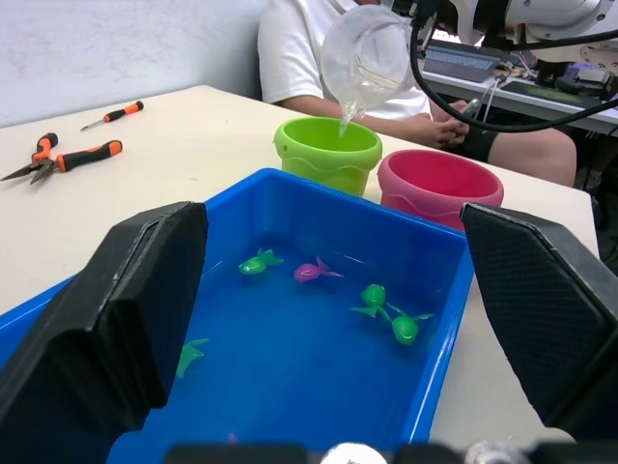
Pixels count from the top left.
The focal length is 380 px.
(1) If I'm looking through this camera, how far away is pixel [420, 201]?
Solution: About 300 millimetres
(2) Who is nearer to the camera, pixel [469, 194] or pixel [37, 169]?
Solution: Pixel [469, 194]
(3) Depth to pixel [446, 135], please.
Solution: About 870 millimetres
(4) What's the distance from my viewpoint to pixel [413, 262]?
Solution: About 292 millimetres
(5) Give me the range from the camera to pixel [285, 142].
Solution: About 353 millimetres
